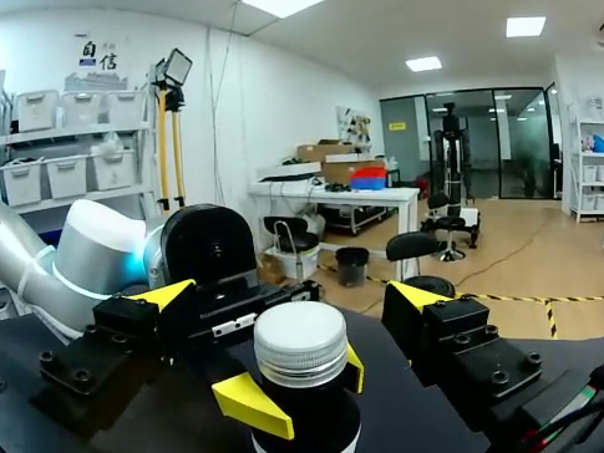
[INFO] distance from camera to the cap at (299, 342): 0.3 ft
[INFO] the spot at pixel (453, 84) depth (from camera): 12.2 ft
[INFO] dist the spot at pixel (438, 233) to the cap at (299, 342): 9.8 ft
[INFO] depth excess of the spot at pixel (360, 110) over the spot at pixel (438, 233): 5.0 ft
[INFO] the spot at pixel (406, 51) range from camera: 9.4 ft
[INFO] sensor-to-spot at pixel (221, 60) distance: 7.1 ft
